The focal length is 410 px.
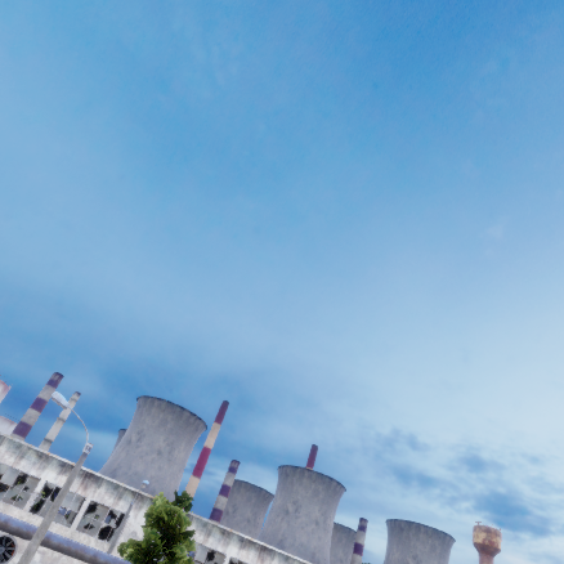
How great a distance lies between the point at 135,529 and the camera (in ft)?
110

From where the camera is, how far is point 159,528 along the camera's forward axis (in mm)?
20878

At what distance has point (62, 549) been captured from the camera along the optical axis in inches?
647

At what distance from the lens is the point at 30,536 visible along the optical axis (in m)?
16.2

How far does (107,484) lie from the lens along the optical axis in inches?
1350

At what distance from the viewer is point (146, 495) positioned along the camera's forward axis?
3485 centimetres

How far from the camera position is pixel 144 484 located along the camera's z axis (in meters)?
29.9

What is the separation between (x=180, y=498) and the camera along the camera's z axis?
2154 cm
